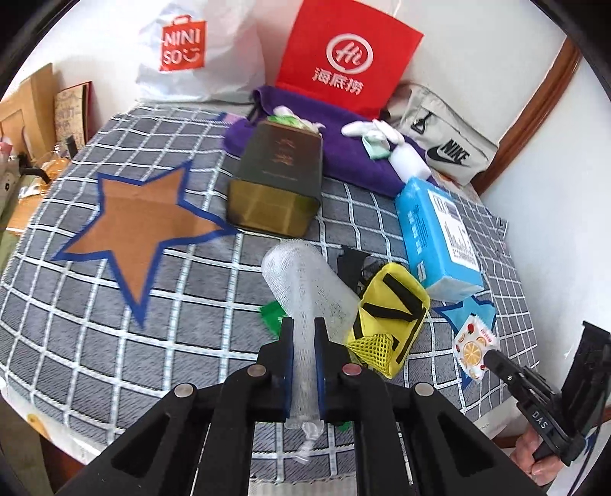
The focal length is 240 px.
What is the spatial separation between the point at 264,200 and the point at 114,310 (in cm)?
15.9

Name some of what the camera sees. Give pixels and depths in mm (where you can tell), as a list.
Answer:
- dark tin box [279,179]: 183 mm
- red bag [344,57]
- purple towel [344,157]
- checked bed cover [96,324]
- white plastic bag [183,46]
- white foam net sleeve [306,275]

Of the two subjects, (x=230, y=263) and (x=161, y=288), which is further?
(x=230, y=263)

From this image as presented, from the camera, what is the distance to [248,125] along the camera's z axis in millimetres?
253

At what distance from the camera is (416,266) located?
0.255 m

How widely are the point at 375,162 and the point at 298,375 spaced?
14.98 inches

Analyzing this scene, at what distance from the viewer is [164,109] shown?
284 millimetres

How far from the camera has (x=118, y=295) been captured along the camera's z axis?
0.151 m

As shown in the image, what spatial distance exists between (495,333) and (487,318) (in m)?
0.036

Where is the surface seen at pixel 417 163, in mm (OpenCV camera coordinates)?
(195, -173, 336)

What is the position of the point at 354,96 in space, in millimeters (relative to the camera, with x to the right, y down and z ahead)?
(105, -334, 369)

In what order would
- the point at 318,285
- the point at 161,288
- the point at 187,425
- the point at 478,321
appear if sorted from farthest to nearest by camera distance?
the point at 478,321, the point at 161,288, the point at 318,285, the point at 187,425

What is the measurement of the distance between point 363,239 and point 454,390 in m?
0.214

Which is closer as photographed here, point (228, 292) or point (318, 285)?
point (318, 285)

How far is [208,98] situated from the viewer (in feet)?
1.015

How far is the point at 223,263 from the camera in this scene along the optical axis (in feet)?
0.652

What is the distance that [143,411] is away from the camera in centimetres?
11.7

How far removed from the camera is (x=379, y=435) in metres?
0.047
